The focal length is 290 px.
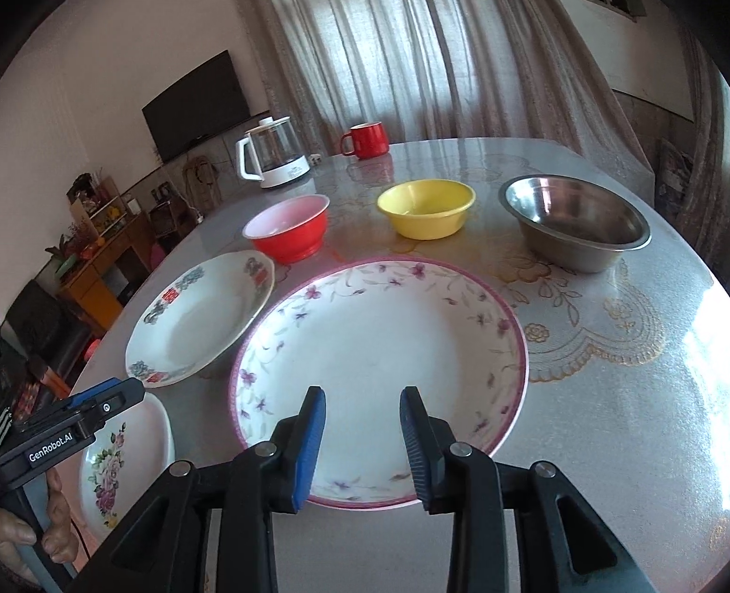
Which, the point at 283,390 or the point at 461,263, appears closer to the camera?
the point at 283,390

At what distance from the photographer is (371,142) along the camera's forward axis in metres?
0.624

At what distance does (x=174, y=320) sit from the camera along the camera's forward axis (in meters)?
0.289

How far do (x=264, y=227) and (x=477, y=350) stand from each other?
30.3cm

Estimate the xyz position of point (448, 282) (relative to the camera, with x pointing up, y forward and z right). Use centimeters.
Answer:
(1.2, 22.3, 6.6)

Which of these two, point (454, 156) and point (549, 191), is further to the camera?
point (454, 156)

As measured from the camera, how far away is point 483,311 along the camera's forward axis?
7.62 inches

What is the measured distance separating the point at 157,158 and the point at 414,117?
213.6 cm

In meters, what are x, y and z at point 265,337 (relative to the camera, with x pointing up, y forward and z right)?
(-0.032, 0.219, -0.079)

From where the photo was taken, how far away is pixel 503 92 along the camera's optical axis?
1.177m

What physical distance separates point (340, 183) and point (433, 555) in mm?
578

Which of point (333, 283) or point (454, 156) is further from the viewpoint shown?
point (454, 156)

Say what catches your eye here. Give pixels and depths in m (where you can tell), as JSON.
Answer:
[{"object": "round table", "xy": [626, 318]}, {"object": "pink-rimmed floral plate", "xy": [382, 365], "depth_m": 0.195}]

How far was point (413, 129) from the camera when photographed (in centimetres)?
153.1

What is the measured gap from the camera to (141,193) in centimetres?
205.6

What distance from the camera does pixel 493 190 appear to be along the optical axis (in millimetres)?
391

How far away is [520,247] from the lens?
273 mm

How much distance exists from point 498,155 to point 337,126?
4.547 feet
